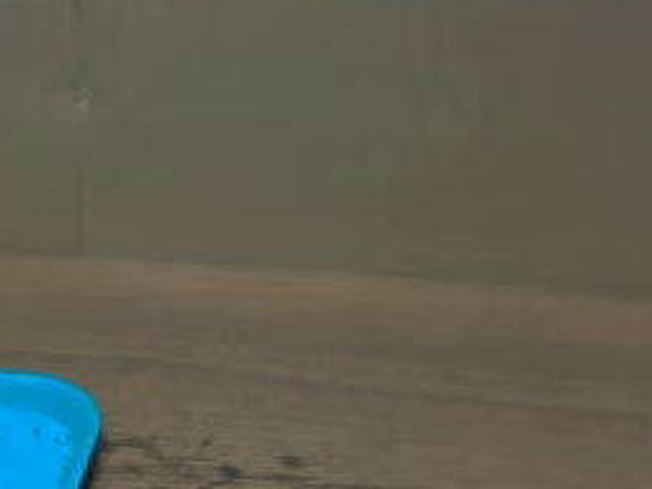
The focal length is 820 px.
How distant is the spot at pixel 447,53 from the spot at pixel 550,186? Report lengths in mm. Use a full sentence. The real-world distance between the spot at pixel 550,186 and the spot at pixel 447,53 is approximately 116mm.
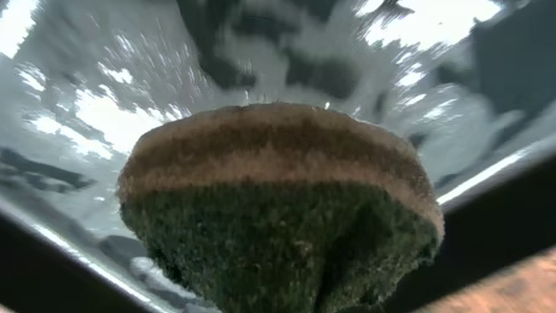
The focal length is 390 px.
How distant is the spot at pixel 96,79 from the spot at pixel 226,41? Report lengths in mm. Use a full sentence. The real-world distance between the spot at pixel 226,41 and the spot at pixel 96,79 is approximately 52mm.
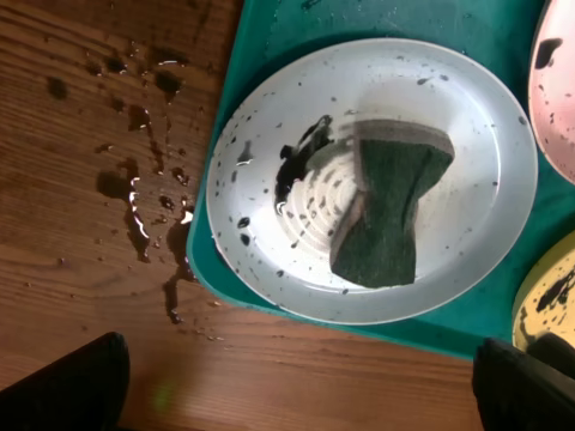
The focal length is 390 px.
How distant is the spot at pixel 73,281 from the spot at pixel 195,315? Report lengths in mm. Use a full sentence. The real-world distance between the spot at pixel 195,315 and the spot at pixel 73,281 is approximately 91mm.
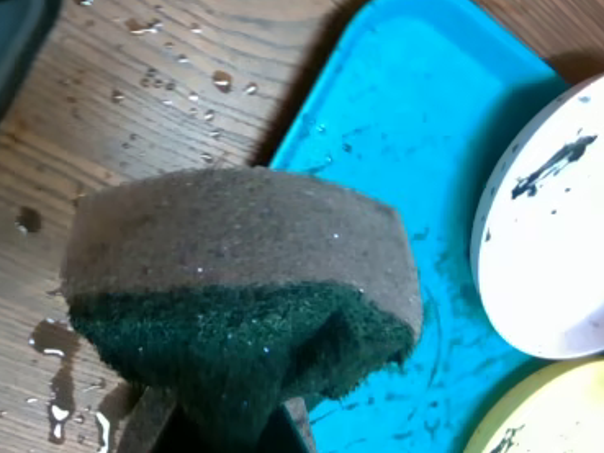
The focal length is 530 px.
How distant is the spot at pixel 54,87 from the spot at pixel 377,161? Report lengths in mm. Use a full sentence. The real-world distance between the spot at pixel 377,161 and the spot at pixel 54,87 is approximately 166mm.
